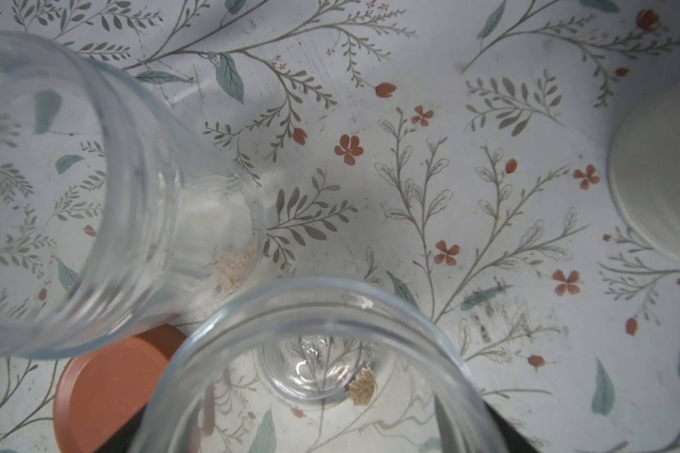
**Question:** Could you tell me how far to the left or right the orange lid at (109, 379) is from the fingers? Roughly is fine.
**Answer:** 12 cm left.

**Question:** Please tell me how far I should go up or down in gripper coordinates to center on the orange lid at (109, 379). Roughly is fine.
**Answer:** 5 cm down.

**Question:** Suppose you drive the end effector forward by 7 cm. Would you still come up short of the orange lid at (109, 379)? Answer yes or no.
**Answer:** No.

